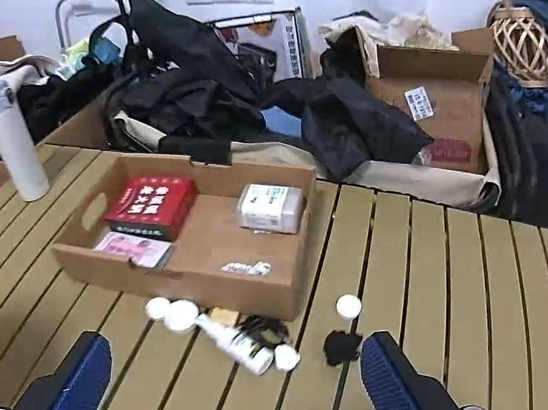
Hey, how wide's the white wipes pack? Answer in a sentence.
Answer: I'd put it at 8.5 cm.
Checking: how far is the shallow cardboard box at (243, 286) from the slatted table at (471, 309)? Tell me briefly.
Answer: About 29.1 cm, straight-line.
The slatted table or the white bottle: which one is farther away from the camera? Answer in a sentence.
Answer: The white bottle is further.
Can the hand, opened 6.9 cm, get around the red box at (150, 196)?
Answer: no
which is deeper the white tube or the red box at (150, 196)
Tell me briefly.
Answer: Farther: the red box
